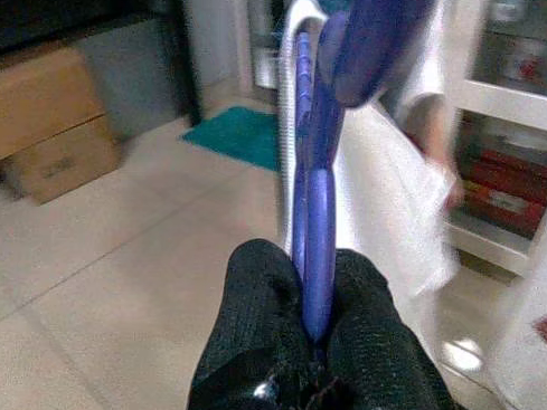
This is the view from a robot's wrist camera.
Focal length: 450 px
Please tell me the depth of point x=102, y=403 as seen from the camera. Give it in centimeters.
89.8
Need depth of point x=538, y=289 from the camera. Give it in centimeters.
61.9
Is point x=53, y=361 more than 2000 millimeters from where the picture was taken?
no
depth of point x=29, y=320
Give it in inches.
42.3
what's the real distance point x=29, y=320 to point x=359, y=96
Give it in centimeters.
121.1
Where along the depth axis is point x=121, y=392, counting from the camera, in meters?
0.916
